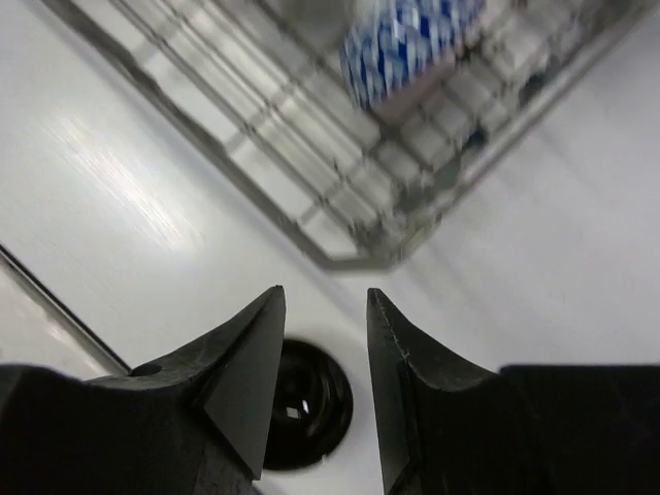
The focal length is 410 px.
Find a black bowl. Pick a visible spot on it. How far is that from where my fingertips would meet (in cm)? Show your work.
Where the fingertips would meet: pixel (323, 295), depth ~ 14.9 cm
Black bowl: pixel (309, 402), depth ~ 34.6 cm
Ahead = object depth - fingertip depth = 34.6 - 14.9 = 19.7 cm
Right of the fingertips ~ -1.9 cm
Down from the fingertips ~ 11.6 cm
Distance = sqrt(ahead**2 + right**2 + down**2) = sqrt(19.7**2 + (-1.9)**2 + 11.6**2) = 22.9 cm
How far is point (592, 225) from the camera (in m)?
0.384
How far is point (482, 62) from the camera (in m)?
0.353
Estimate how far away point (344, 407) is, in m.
0.337
